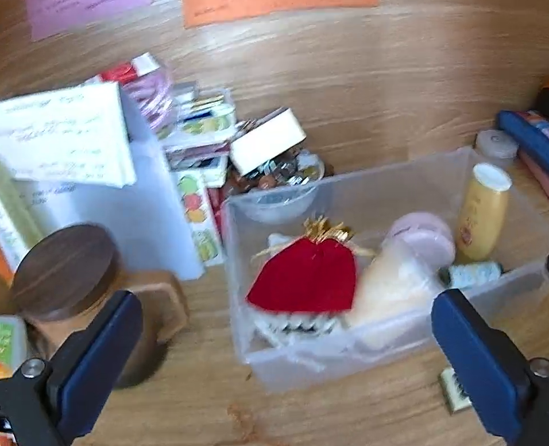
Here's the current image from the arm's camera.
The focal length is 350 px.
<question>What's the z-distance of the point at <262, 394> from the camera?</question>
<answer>I'd estimate 24.7 cm.</answer>
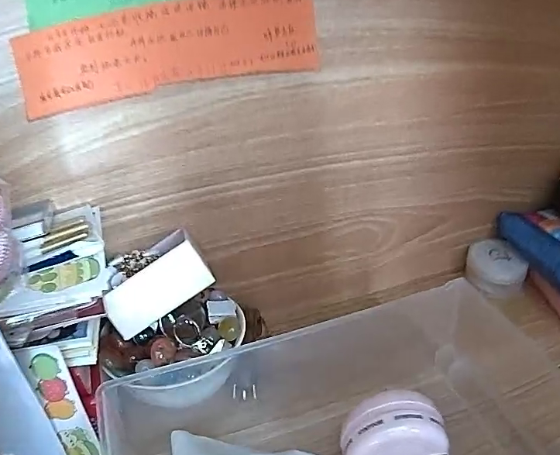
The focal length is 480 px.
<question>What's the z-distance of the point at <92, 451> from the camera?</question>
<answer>I'd estimate 26.9 cm.</answer>
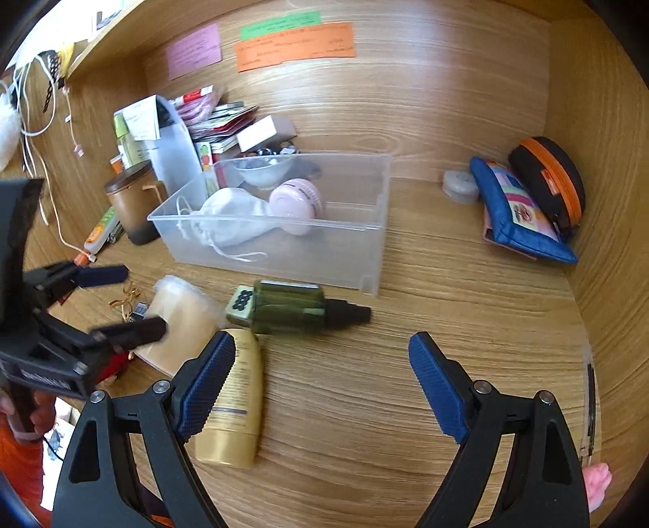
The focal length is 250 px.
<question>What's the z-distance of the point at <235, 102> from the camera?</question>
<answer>I'd estimate 35.6 cm.</answer>
